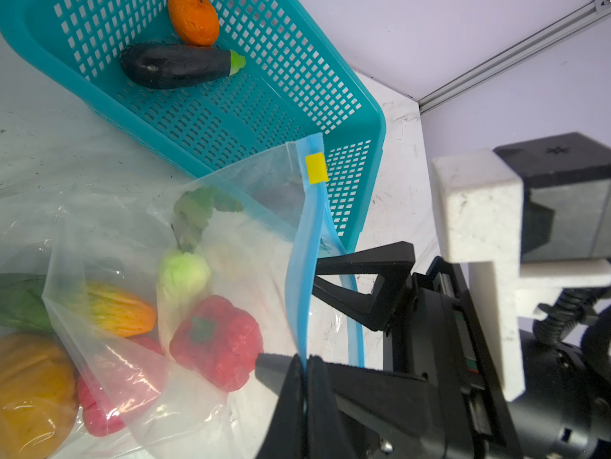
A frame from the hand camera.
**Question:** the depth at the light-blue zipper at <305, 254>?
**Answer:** It's about 11 centimetres away.

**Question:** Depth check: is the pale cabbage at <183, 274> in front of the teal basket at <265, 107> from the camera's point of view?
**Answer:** yep

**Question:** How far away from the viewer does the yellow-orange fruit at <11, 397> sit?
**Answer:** About 17 centimetres.

